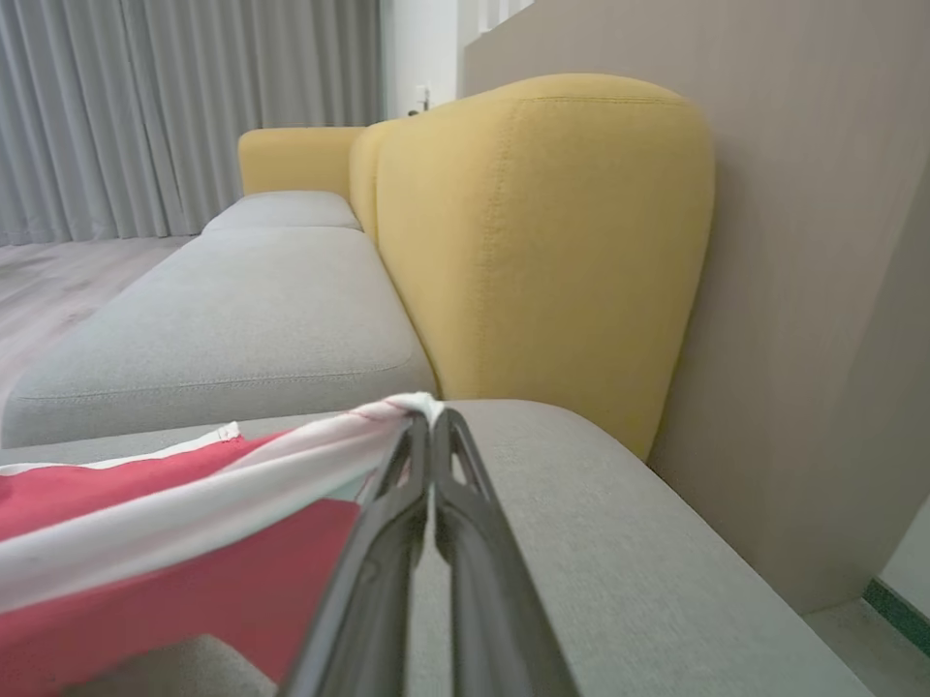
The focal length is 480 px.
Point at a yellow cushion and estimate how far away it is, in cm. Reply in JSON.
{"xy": [545, 182], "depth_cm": 50.8}
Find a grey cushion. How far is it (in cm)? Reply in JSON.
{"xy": [261, 330], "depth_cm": 69.0}
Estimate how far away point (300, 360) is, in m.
0.64
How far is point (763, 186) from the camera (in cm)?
52.6
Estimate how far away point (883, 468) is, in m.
0.54
